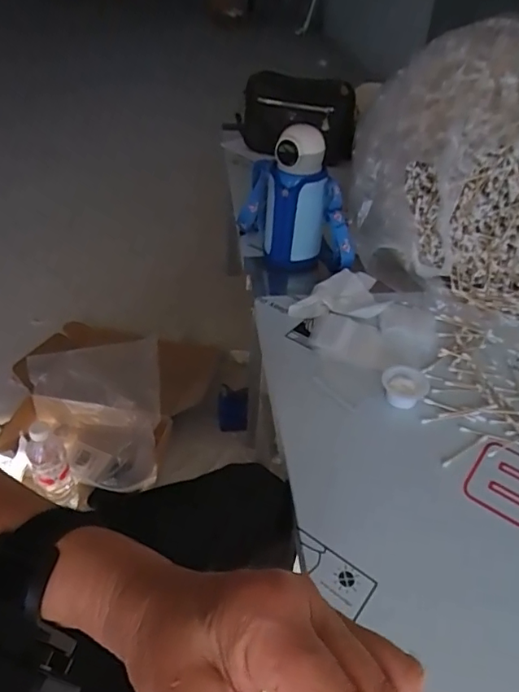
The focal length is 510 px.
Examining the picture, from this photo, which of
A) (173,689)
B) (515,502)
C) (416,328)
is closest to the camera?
(173,689)

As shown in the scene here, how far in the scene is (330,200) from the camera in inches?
30.86

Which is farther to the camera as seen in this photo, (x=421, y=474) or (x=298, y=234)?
(x=298, y=234)

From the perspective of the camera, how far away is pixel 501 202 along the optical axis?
738mm

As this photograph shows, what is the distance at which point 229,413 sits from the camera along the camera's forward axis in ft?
3.731

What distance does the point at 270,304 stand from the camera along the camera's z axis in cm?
74.9

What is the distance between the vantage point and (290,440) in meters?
0.589

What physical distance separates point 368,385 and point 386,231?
267mm

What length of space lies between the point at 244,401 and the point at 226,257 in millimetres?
938

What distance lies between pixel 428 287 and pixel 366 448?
0.327 m

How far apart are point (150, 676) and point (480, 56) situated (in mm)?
832

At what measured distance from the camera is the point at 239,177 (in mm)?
1202

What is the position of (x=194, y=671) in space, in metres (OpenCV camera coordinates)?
(-0.023, 0.116, 0.183)

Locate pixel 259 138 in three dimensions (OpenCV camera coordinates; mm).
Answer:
(-1, -534, 1322)

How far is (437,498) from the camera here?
51.6 cm

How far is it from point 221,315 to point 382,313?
0.701m

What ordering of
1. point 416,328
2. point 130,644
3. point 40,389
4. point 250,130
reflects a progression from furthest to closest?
point 250,130
point 40,389
point 416,328
point 130,644

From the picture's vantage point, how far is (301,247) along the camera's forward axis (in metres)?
0.812

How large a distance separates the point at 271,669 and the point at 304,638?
15 mm

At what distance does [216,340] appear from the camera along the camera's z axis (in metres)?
1.347

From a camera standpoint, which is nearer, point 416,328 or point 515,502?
point 515,502

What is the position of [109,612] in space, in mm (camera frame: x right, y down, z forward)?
(-64, 113, 218)

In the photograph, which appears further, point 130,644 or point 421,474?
point 421,474
